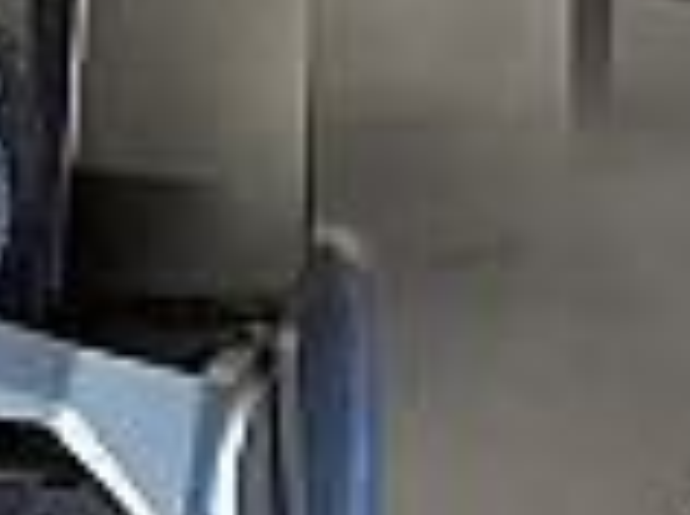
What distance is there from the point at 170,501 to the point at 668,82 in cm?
27.4

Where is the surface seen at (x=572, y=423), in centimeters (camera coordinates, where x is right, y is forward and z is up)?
(10.0, 36.8, -7.5)

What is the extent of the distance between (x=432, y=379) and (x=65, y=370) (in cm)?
17.7

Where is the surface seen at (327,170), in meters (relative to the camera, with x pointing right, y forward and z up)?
(-0.009, 0.397, 0.044)

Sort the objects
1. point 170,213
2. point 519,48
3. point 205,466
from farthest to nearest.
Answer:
1. point 170,213
2. point 519,48
3. point 205,466

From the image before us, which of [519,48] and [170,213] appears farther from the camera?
[170,213]

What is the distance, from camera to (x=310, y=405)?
1.240 feet

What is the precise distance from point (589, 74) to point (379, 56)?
95 mm

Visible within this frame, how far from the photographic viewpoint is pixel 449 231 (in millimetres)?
380

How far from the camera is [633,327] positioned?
359 millimetres

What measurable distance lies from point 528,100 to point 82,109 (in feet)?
0.947

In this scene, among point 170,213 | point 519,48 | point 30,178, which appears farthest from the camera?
point 170,213

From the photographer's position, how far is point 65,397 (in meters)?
0.283

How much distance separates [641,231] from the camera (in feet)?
1.170

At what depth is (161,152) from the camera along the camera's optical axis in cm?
47.9

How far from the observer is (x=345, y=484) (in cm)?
38.9

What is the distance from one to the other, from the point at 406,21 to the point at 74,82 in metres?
0.239

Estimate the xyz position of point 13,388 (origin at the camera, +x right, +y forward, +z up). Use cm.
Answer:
(-11.2, 25.6, -4.5)

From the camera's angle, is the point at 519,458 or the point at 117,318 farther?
the point at 117,318

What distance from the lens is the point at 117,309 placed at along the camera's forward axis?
474 millimetres

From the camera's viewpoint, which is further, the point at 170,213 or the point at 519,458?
the point at 170,213

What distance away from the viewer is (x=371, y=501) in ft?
1.290

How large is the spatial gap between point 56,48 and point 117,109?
57 mm
